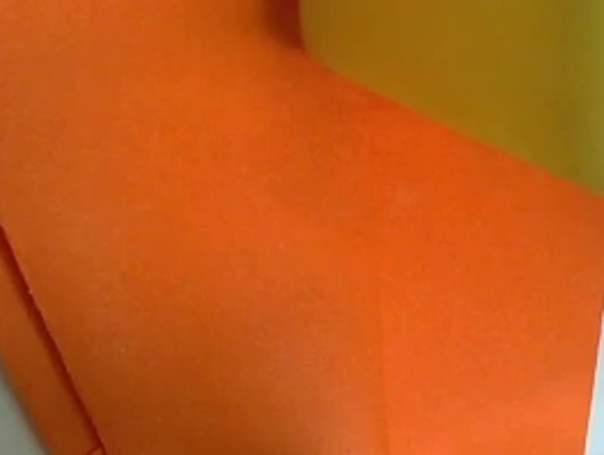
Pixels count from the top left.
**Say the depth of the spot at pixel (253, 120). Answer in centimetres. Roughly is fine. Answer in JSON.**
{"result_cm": 9}

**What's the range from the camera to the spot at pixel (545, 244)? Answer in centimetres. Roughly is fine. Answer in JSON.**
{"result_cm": 12}

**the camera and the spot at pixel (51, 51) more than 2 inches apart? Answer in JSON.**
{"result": true}

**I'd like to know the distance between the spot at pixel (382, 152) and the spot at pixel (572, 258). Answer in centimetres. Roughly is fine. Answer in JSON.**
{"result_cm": 4}

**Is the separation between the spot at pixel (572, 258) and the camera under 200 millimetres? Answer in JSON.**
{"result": true}

